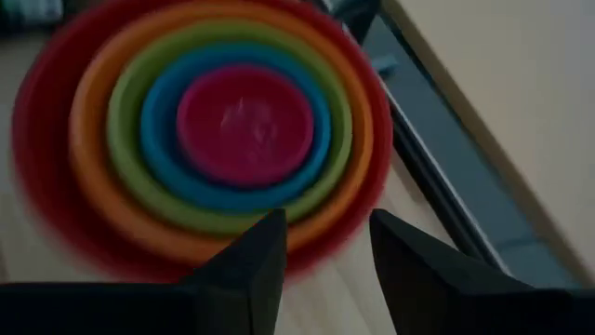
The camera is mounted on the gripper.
(1) For the fingertips, which is closer: the red bowl at pixel (39, 130) or the pink bowl at pixel (244, 126)?
Solution: It's the pink bowl that's closer.
(2) In the approach direction, what's the distance between the fingertips and the green bowl at pixel (123, 121)?
Solution: 0.127 metres.
(3) How far to the side of the end effector does the green bowl at pixel (123, 121) lie?
Solution: About 0.142 metres to the left.
(4) How far laterally do the gripper fingers have to travel to be aligned with the blue bowl at pixel (159, 121)?
Solution: Looks like 0.123 metres to the left.
(5) In image terms, is the orange bowl at pixel (88, 130) left of the end effector? (yes/no)
Solution: yes
